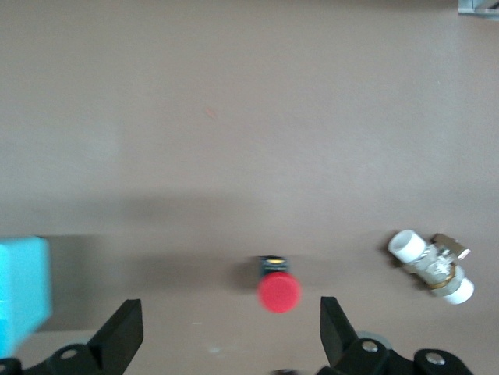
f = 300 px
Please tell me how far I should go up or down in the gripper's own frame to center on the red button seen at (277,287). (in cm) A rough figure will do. down: 4
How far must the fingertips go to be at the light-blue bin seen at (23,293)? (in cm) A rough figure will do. 27
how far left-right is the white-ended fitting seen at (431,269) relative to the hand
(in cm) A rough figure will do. right: 22
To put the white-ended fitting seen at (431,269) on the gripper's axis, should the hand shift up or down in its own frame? down
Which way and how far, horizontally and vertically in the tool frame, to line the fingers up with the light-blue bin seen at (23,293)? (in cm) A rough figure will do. left: 22 / down: 5
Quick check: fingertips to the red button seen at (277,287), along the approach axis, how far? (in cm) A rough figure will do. 13
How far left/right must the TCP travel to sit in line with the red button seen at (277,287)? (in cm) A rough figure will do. right: 3
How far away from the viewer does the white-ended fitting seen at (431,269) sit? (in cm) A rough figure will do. 35
